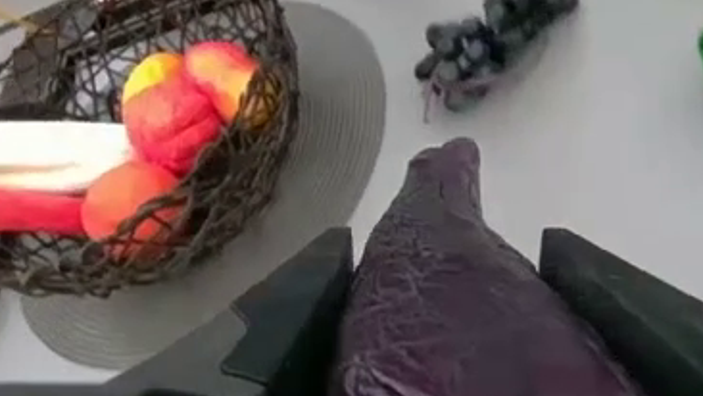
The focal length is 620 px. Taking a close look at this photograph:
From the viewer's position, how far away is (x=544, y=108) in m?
0.420

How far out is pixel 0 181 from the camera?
0.479 metres

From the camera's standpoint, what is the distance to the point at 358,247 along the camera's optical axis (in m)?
0.433

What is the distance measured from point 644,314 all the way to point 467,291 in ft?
0.069

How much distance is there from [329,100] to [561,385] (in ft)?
1.518

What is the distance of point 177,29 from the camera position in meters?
0.594

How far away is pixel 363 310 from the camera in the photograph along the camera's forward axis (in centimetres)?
8.0

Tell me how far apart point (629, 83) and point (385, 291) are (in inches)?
14.82

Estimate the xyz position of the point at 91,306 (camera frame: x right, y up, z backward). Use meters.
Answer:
(-0.207, -0.086, -0.514)

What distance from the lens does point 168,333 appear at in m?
0.466

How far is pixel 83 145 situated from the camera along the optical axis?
0.508 m

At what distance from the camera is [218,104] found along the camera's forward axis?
48.1cm

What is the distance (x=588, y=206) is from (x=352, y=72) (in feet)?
0.770

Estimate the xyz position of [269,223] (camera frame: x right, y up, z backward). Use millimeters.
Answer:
(-60, -19, -475)

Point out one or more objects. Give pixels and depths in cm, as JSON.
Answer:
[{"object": "dark purple eggplant", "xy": [483, 333], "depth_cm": 7.2}]

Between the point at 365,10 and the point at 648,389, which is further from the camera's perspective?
the point at 365,10

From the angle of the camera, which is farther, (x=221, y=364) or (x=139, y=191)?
(x=139, y=191)

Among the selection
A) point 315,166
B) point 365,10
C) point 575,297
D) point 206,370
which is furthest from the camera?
point 365,10
